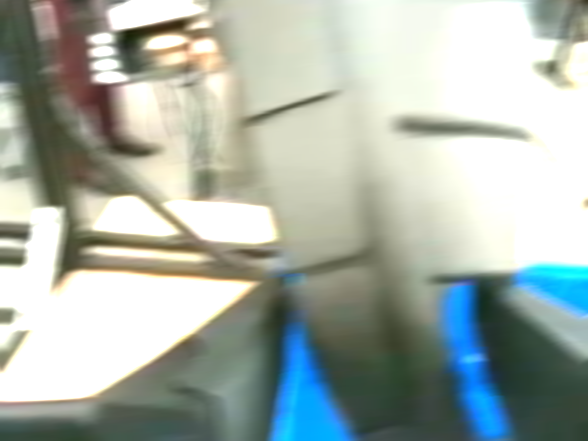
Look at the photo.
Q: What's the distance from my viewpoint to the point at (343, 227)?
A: 8.4 centimeters.
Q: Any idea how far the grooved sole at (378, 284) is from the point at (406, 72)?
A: 3.5 centimeters.
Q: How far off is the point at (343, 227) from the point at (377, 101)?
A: 2.1 centimeters.
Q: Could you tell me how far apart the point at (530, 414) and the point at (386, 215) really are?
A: 4.1 centimeters.
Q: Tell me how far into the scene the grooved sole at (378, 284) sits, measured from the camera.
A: 8.4 centimeters.
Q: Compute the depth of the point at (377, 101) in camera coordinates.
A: 7.9 centimeters.
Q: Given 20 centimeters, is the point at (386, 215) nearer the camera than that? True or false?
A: True.
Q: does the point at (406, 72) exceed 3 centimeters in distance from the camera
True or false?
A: True.
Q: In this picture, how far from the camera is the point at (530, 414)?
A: 8.0 centimeters.
